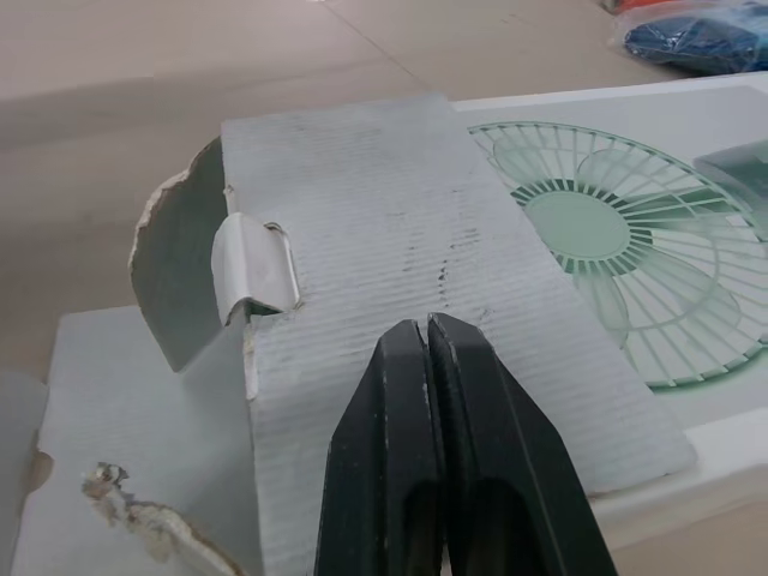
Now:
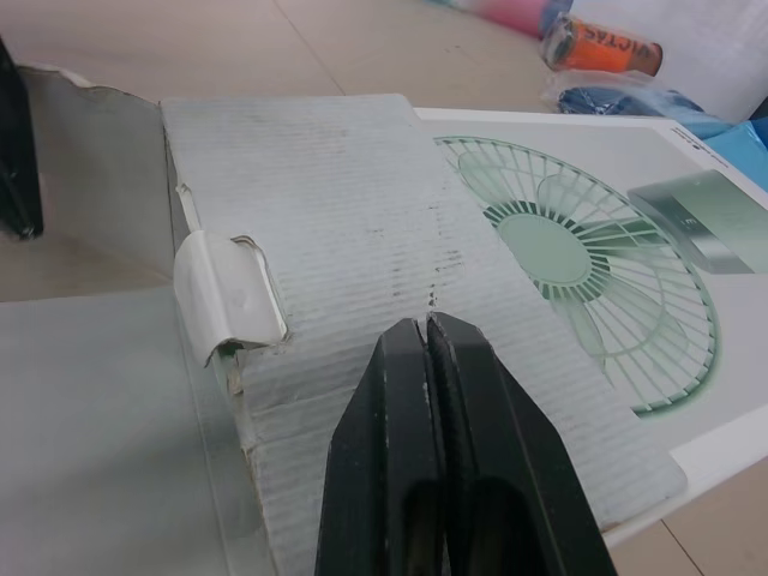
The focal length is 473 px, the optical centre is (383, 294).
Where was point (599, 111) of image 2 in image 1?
[671, 41]
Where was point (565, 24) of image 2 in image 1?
out of view
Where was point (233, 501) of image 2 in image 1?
hidden
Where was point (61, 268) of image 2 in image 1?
hidden
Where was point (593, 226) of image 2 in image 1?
moved
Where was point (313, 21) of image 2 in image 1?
[376, 23]
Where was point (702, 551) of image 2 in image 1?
out of view
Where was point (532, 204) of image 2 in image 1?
moved
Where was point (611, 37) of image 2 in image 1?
out of view
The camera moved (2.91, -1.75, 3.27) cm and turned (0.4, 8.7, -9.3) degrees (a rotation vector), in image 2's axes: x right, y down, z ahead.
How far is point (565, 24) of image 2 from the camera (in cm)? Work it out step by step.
Same point in image 1: out of view, so can't triangulate
Depth by eye ≈ 46.4 cm
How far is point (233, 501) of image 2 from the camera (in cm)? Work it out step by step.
Same point in image 1: hidden, so can't triangulate
Depth by eye ≈ 14.4 cm
